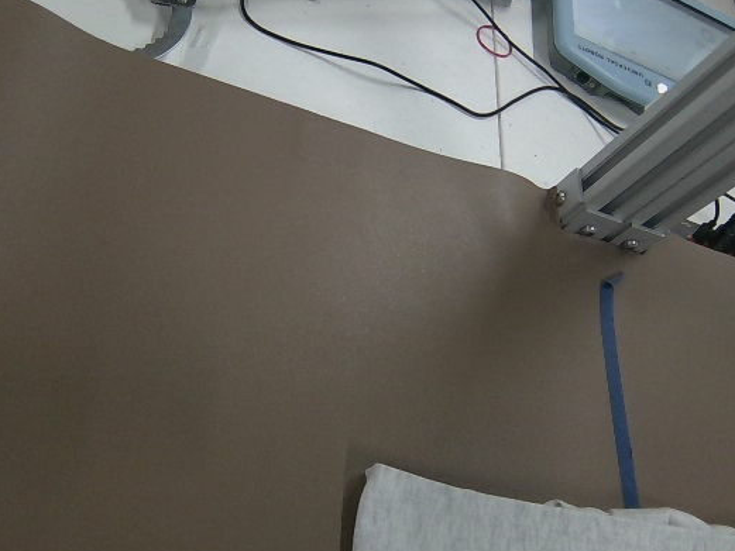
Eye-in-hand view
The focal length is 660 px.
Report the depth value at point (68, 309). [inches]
It's 10.5in away.

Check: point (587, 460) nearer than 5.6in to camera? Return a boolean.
False

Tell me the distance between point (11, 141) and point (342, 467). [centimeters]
Estimated: 20.6cm.

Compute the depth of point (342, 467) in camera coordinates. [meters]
I'd estimate 0.283m.

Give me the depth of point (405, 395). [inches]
Estimated at 12.3in.

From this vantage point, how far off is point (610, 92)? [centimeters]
Somewhere near 69.3cm.

